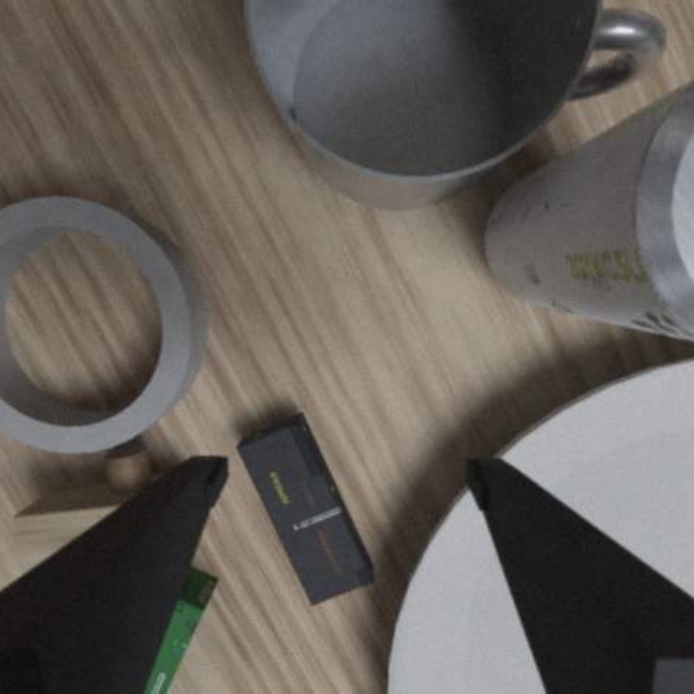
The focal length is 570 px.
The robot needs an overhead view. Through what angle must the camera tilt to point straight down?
Roughly 8 degrees
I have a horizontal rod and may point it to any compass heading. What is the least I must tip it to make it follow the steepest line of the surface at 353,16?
Roughly 0 degrees
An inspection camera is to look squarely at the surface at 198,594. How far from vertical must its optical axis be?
Roughly 90 degrees
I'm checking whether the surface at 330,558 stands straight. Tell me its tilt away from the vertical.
Roughly 90 degrees
